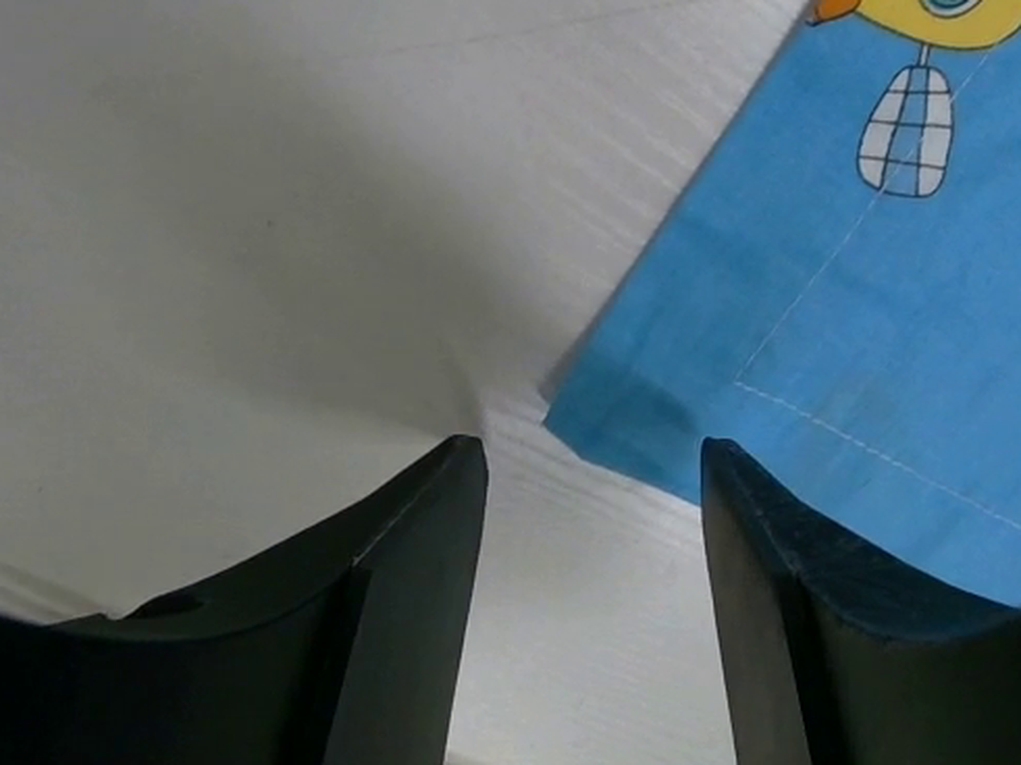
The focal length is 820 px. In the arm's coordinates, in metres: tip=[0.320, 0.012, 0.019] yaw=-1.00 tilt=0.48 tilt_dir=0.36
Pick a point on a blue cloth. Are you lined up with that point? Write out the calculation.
Blue cloth: pixel (907, 337)
Spot straight below the gripper: (585, 438)
Error right in the image ≈ 0.060 m
Error up in the image ≈ 0.018 m
Image right, in the arm's axes = (cos(yaw), sin(yaw)) = (cos(-1.00), sin(-1.00)) = (0.540, -0.841)
Image up, in the arm's axes = (-sin(yaw), cos(yaw)) = (0.841, 0.540)
Move = error right × image right + error up × image up = 0.060 × (0.540, -0.841) + 0.018 × (0.841, 0.540) = (0.048, -0.041) m
New position = tip + move = (0.320, 0.012) + (0.048, -0.041) = (0.368, -0.029) m
Distance to move = √(0.048² + (-0.041)²) = 0.063 m
Lined up (within 0.02 m)? 0.063 ≥ 0.02, so no
